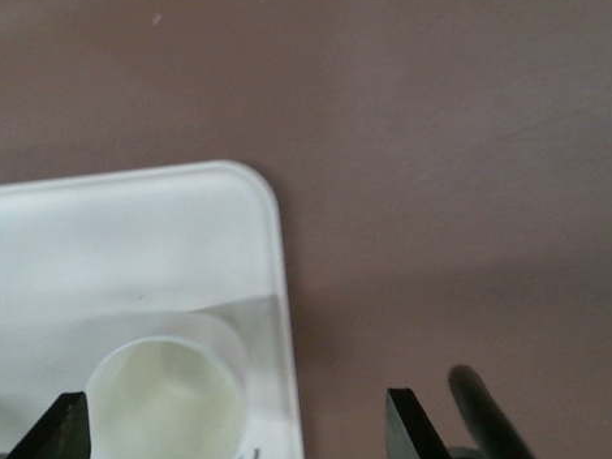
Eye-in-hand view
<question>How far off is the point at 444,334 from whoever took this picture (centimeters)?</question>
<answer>Maybe 30.6 centimeters.</answer>
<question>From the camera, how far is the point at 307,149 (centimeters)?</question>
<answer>Looks like 29.6 centimeters.</answer>
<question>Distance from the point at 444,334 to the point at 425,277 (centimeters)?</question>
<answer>It's about 3.6 centimeters.</answer>
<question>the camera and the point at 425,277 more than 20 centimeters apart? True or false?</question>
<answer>True.</answer>
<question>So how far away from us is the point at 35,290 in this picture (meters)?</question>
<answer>0.300 meters.</answer>
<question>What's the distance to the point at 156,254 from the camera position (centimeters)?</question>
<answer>Roughly 29.8 centimeters from the viewpoint.</answer>
